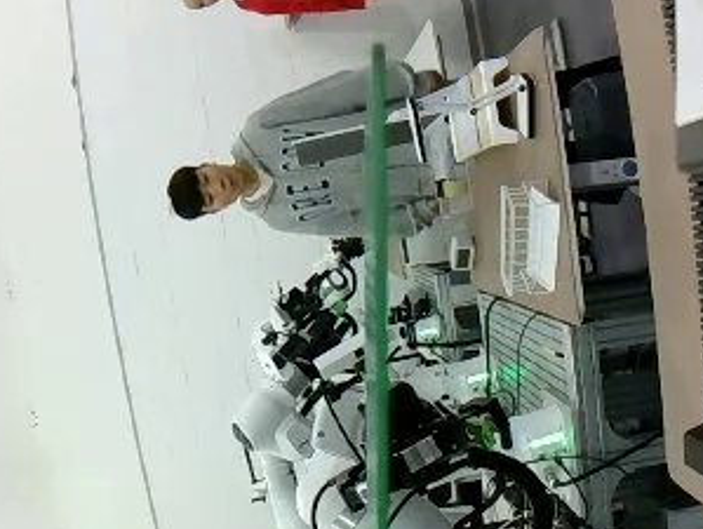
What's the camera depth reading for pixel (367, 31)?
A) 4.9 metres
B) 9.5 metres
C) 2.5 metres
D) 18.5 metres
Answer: A)
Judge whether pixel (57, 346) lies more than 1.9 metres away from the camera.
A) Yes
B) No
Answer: A)
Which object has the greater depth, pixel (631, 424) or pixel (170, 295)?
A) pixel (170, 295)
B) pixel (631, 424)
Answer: A)
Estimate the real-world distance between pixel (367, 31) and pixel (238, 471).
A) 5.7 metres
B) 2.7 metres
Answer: B)
